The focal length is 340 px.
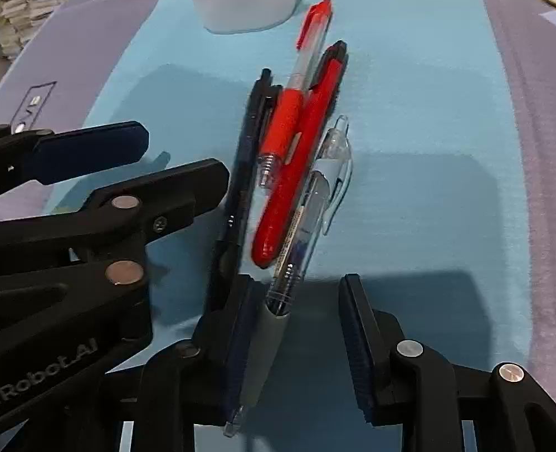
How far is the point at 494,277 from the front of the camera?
0.381 feet

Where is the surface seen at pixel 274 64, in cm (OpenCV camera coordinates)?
(-0.3, -8.9, 17.5)

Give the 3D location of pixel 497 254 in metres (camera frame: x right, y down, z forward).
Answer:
(0.089, 0.013, 0.119)

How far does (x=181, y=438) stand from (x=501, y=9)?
0.910 ft

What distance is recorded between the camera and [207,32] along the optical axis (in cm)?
19.8

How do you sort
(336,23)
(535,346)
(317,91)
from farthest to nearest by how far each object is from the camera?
(336,23), (317,91), (535,346)

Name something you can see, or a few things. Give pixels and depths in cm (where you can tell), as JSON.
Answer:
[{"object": "red-capped pen", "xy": [294, 89], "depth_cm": 15.3}, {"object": "grey-gripped clear pen", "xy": [294, 256]}, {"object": "fat red pen", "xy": [300, 160], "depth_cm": 14.1}, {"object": "black pen", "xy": [239, 172], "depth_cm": 14.9}]

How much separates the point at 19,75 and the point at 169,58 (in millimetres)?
189

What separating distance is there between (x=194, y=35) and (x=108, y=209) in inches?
6.85

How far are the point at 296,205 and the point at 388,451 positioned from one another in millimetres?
104

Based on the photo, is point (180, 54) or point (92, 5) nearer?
point (180, 54)

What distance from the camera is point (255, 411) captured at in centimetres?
11.7

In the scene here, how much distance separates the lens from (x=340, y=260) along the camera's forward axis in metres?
0.13

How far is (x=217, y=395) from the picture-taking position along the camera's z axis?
0.07 meters

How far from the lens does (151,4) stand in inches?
8.95

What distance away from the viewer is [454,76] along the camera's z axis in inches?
5.98

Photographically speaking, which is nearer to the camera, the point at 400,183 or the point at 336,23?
the point at 400,183

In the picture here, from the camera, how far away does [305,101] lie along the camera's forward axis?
153mm
